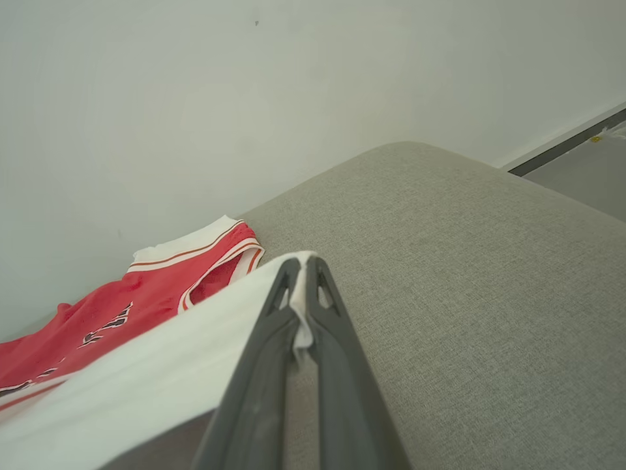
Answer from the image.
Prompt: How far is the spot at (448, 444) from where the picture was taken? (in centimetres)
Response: 16.0

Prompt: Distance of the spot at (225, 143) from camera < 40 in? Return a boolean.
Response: True

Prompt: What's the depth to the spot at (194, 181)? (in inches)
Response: 23.0

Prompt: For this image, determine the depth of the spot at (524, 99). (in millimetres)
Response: 715

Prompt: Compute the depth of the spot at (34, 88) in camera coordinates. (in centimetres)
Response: 45.9

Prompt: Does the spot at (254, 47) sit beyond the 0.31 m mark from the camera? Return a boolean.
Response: True

